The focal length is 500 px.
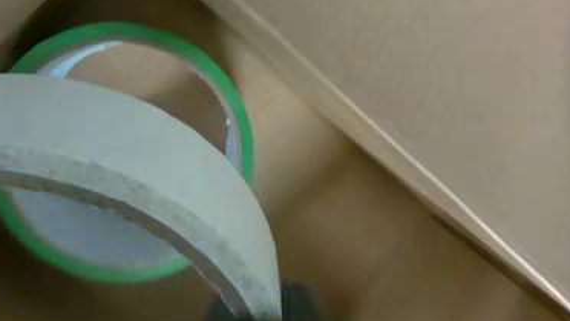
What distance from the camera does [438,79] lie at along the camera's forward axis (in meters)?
0.142

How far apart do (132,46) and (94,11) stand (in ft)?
0.070

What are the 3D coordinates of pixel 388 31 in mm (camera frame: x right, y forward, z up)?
(29, 137, 36)

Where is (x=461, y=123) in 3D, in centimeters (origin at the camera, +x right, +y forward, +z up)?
(5.1, 14.4, 1.1)

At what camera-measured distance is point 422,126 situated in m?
0.138

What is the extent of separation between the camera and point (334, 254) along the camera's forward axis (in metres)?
0.245

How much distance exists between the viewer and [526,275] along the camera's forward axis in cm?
15.2

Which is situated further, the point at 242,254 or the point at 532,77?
the point at 532,77

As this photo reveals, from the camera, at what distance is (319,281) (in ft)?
0.812

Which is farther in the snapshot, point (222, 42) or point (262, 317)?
point (222, 42)

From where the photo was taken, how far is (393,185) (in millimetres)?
241

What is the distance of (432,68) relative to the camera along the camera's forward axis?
14.2cm

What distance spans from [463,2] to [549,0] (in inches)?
1.55

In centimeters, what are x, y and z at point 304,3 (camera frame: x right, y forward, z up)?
(0.5, 12.6, 4.0)

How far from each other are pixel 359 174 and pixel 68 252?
131 mm

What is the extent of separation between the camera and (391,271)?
250mm

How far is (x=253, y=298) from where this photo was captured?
81mm

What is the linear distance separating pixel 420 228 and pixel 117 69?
16.0 centimetres

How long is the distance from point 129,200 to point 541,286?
131 mm

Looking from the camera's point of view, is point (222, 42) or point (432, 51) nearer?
point (432, 51)

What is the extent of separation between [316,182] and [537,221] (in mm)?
103

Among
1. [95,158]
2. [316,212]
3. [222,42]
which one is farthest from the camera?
[316,212]

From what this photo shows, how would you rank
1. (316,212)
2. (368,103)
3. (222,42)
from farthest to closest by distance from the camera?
(316,212), (222,42), (368,103)
